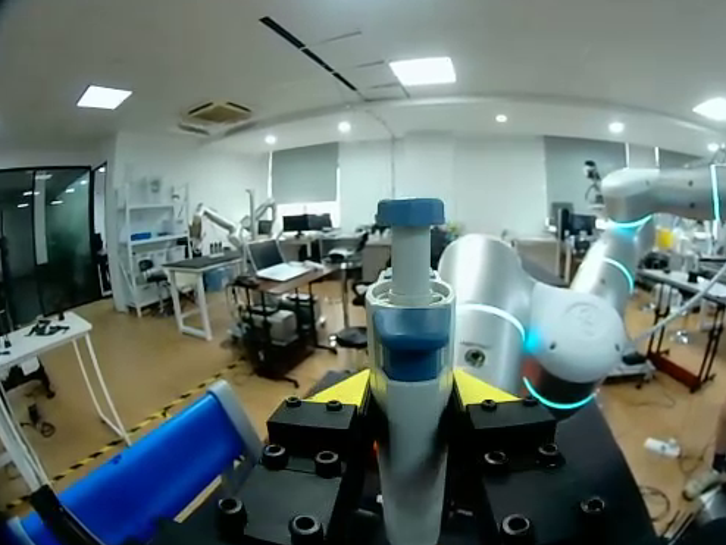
Query: Compute the depth of the spot at (300, 376) in camera coordinates. Answer in meters.
Result: 2.23 meters
Query: Which is further off, the spot at (388, 121) or the spot at (632, 33)?
Result: The spot at (388, 121)
Query: Say which is nearer to the lens: the spot at (616, 262) or the spot at (175, 132).
Result: The spot at (616, 262)
Query: In three-dimensional space, how far apart are the spot at (366, 507) and the spot at (481, 166)? Answer in meters.
Result: 5.19 meters
Query: Which of these two is further from the camera: the spot at (366, 507), the spot at (481, 166)?
Result: The spot at (481, 166)
